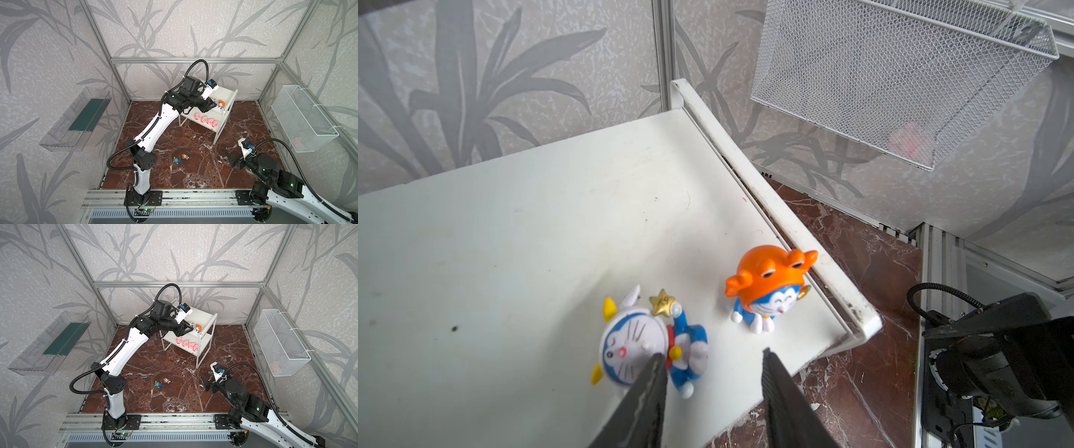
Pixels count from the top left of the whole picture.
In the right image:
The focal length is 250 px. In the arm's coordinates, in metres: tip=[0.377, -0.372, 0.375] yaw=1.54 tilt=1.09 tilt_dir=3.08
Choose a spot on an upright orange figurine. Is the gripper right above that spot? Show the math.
Upright orange figurine: at (765, 287)
Where the gripper would land: (708, 377)
Gap right in the picture ≈ 0.019 m
Gap up in the picture ≈ 0.025 m
Picture right, in the arm's axes = (cos(yaw), sin(yaw)) = (cos(1.54), sin(1.54)) = (0.031, 1.000)
Picture up, in the arm's axes = (-sin(yaw), cos(yaw)) = (-1.000, 0.031)
Move = gap right · picture right + gap up · picture up = 0.019 · (0.031, 1.000) + 0.025 · (-1.000, 0.031) = (-0.024, 0.020) m
Target = tip + move = (0.377, -0.372) + (-0.024, 0.020) = (0.353, -0.352) m
Distance to move = √((-0.024)² + 0.020²) = 0.031 m
Lined up (within 0.02 m)? 0.031 ≥ 0.02, so no
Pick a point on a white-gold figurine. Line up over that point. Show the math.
White-gold figurine: at (629, 349)
Where the gripper would land: (708, 377)
Gap right in the picture ≈ -0.031 m
Gap up in the picture ≈ 0.006 m
Picture right, in the arm's axes = (cos(yaw), sin(yaw)) = (cos(1.54), sin(1.54)) = (0.031, 1.000)
Picture up, in the arm's axes = (-sin(yaw), cos(yaw)) = (-1.000, 0.031)
Move = gap right · picture right + gap up · picture up = -0.031 · (0.031, 1.000) + 0.006 · (-1.000, 0.031) = (-0.007, -0.031) m
Target = tip + move = (0.377, -0.372) + (-0.007, -0.031) = (0.370, -0.403) m
Distance to move = √((-0.007)² + (-0.031)²) = 0.032 m
Lined up before moving (within 0.02 m)? 0.032 ≥ 0.02, so no
